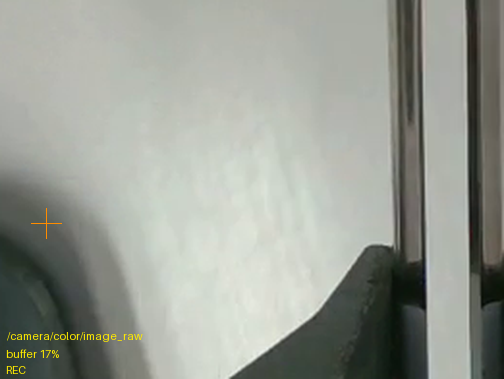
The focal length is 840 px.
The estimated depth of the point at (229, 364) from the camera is 27.8 cm.
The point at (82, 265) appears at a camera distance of 28.3 cm.
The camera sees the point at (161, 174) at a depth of 26.8 cm.
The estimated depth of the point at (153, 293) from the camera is 27.9 cm.
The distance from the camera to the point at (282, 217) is 26.0 cm.
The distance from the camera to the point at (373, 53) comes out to 24.1 cm.
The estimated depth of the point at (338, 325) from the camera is 10.4 cm.
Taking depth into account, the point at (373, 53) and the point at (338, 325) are 15.0 cm apart.
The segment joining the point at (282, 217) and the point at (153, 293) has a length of 4.9 cm.
